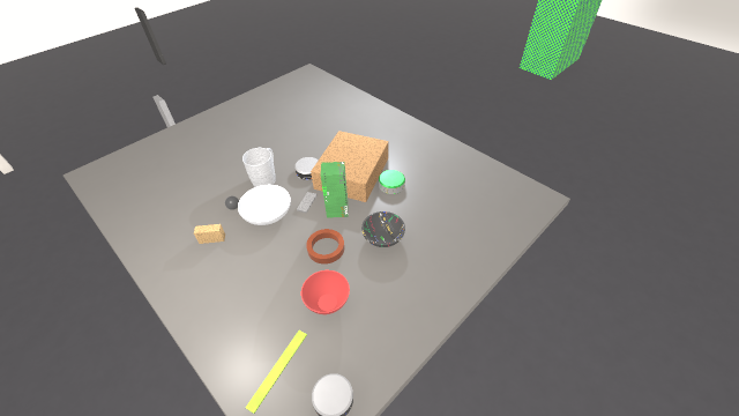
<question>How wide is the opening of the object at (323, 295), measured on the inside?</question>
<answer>11.2 centimetres</answer>
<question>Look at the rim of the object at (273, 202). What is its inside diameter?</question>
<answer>14.9 centimetres</answer>
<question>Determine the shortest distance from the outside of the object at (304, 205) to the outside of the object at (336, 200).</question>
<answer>4.8 centimetres</answer>
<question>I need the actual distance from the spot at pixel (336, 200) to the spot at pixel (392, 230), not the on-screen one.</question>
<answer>18.2 centimetres</answer>
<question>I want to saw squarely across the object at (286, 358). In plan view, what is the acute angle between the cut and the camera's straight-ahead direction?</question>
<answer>62°</answer>
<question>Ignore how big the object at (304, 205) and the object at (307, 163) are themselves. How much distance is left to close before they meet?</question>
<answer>5.8 centimetres</answer>
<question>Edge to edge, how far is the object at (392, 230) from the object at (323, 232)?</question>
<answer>5.6 centimetres</answer>
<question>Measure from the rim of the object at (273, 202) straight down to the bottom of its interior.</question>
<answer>3.7 centimetres</answer>
